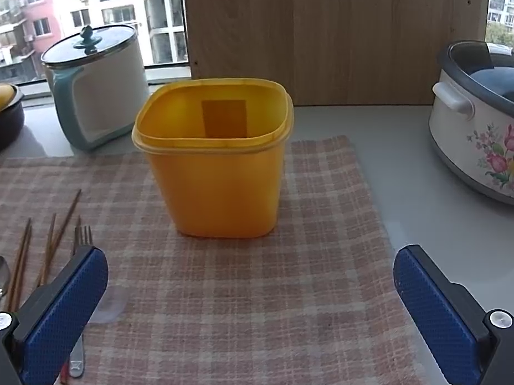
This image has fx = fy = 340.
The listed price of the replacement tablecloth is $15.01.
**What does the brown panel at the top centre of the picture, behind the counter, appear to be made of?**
The panel appears to be made of wood.

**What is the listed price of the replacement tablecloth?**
The listed price of the replacement tablecloth is $15.01.

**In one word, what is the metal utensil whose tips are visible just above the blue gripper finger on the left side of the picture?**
Fork

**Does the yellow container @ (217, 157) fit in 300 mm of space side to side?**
Yes

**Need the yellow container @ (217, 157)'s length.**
172 mm

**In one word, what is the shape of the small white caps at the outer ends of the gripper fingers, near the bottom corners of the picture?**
Round

